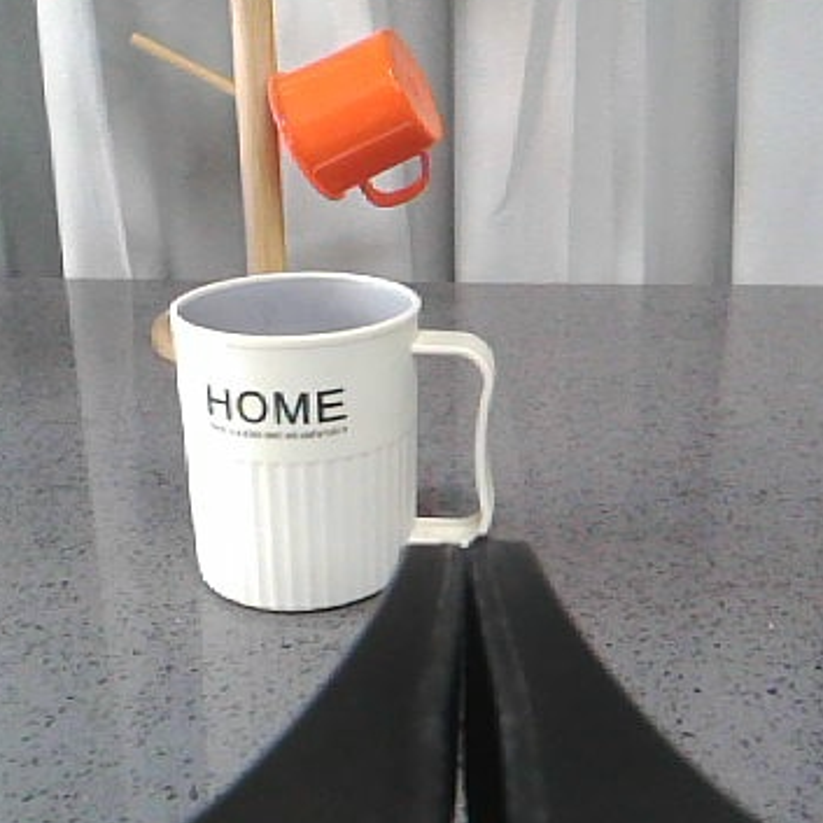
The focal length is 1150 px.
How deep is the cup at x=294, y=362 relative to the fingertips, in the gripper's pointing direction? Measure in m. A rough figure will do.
0.22
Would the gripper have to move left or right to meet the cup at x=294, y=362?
left
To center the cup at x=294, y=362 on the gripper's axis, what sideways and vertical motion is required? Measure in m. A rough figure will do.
left by 0.05 / down by 0.05
